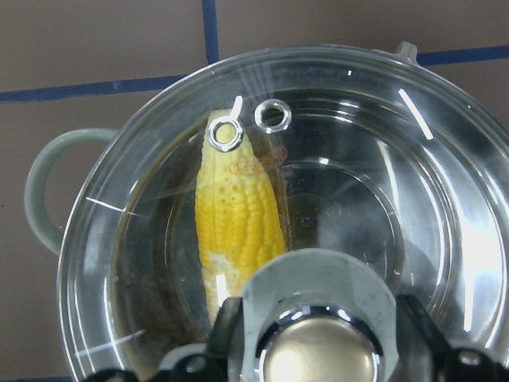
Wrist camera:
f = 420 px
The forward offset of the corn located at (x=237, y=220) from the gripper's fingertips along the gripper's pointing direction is 47 millimetres.
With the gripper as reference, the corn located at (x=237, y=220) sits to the left.
